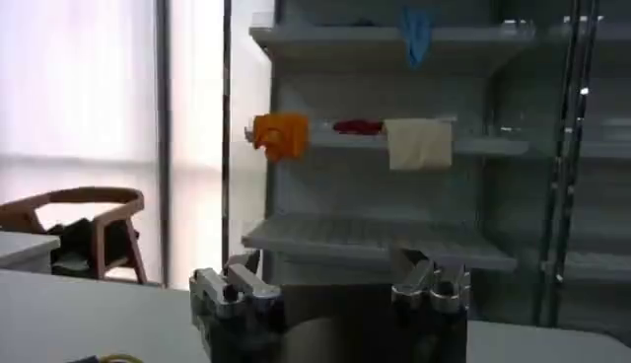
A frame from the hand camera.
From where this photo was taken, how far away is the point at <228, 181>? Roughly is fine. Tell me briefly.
Estimated at 1.0 metres.
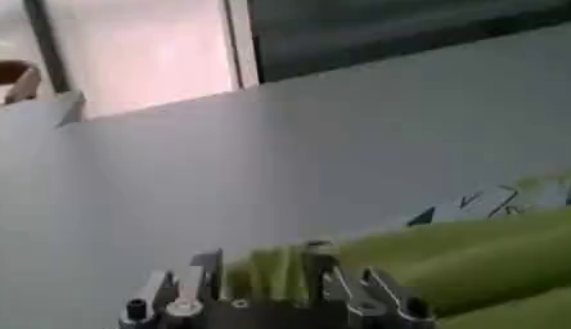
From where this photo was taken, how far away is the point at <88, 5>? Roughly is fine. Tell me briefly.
Estimated at 1.5 metres.
